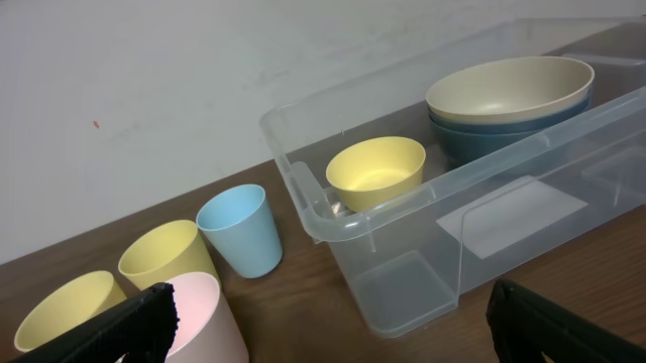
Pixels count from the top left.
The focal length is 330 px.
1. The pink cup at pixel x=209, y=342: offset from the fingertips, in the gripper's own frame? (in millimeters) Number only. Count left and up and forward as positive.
(+77, -121, +78)
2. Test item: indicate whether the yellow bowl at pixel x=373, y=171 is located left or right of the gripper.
right
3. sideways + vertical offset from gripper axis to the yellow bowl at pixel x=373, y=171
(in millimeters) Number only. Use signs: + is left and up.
(-66, -112)
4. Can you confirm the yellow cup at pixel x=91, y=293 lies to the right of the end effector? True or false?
false
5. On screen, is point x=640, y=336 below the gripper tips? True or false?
true
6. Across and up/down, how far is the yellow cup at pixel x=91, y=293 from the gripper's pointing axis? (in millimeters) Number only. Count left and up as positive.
(+221, -158)
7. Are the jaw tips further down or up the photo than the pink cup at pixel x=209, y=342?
up
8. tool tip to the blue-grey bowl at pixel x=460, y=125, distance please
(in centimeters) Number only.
30.2
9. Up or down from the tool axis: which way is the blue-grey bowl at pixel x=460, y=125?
down
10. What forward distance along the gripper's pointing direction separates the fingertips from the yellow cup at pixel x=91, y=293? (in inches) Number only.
6.2
